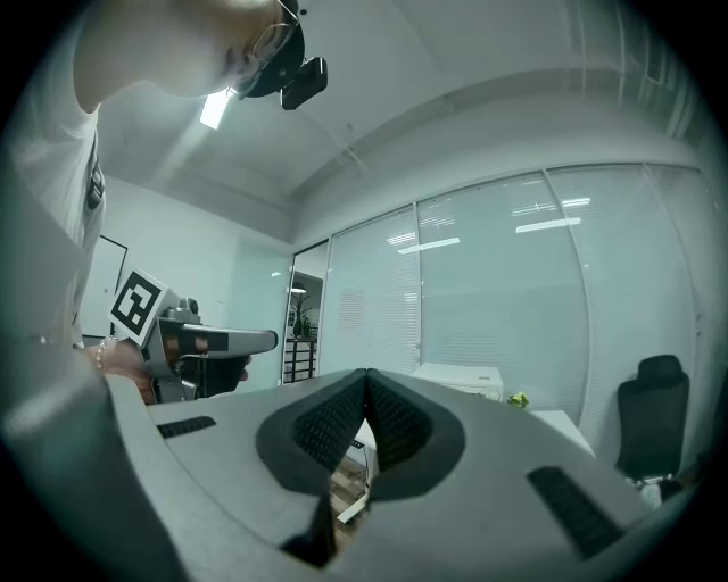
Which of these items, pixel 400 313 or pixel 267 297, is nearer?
pixel 400 313

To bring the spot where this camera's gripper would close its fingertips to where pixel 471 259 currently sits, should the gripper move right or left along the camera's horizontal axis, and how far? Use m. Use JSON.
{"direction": "right", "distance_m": 0.703}

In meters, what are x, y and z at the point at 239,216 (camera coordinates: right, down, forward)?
(-1.728, -1.004, 1.948)

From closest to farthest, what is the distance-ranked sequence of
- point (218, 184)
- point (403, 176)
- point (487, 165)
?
point (487, 165)
point (403, 176)
point (218, 184)

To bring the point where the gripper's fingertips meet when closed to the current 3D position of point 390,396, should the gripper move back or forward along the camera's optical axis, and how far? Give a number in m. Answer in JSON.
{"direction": "back", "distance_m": 0.024}

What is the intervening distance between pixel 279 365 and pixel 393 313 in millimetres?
1861

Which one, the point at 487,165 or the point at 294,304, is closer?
the point at 487,165

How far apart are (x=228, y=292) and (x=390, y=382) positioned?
238.4cm

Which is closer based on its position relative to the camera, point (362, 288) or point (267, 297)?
point (362, 288)

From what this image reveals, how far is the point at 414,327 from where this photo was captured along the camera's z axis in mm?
1166

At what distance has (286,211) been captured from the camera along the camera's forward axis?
8.317 ft

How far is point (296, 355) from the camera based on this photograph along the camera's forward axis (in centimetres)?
234.2

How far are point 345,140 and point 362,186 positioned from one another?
0.601 m

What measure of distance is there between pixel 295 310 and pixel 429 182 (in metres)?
2.349

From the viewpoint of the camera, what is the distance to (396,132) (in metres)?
1.670

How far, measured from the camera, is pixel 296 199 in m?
2.687

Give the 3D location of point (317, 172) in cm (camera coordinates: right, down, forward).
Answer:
(-71.4, -177.4, 225.3)

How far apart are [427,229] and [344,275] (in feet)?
2.964

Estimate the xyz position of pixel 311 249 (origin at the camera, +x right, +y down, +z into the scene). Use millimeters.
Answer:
(-761, -563, 2324)

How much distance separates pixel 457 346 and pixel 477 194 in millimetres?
1086

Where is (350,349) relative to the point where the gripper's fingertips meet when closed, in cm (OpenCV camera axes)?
(-11.9, 48.1, 136.3)

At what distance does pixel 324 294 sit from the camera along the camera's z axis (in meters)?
1.843

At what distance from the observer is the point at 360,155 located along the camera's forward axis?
2.019 m

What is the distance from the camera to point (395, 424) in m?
0.076

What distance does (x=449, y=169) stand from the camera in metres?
1.209

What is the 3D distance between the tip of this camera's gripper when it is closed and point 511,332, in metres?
1.091

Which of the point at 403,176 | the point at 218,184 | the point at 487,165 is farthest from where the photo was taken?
the point at 218,184
